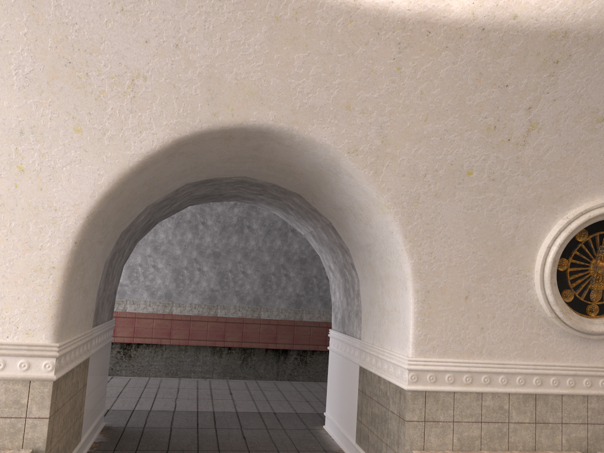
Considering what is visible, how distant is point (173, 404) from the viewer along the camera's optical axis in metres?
7.36

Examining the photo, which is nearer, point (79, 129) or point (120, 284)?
point (79, 129)

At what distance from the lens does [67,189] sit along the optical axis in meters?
3.66

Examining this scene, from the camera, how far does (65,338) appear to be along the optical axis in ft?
13.1

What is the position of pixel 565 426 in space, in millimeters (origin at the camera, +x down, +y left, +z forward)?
(1709, -2247, 4463)

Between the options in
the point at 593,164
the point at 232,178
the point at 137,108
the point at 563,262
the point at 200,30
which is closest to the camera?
the point at 200,30

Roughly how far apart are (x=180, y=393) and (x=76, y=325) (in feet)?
13.7

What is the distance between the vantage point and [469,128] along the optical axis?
3875mm

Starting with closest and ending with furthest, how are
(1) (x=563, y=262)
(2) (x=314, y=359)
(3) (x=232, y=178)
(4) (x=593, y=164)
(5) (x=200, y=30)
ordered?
(5) (x=200, y=30)
(4) (x=593, y=164)
(1) (x=563, y=262)
(3) (x=232, y=178)
(2) (x=314, y=359)

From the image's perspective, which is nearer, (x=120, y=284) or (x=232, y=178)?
(x=232, y=178)

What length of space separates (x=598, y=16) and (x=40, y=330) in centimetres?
434

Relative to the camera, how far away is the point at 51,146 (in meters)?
3.55

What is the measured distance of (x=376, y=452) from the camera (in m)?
4.80

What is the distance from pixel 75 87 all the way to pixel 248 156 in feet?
5.17

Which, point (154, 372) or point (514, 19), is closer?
point (514, 19)

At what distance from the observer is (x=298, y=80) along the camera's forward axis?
3527 mm

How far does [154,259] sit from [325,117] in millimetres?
8808

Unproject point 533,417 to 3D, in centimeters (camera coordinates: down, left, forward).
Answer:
(161, -195, 442)

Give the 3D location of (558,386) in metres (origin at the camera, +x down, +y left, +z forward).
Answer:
(1.37, -2.21, 4.49)

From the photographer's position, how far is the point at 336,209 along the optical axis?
509 centimetres

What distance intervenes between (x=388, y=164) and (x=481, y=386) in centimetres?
203

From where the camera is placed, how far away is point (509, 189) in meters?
4.17

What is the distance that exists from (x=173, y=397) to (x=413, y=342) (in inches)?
187
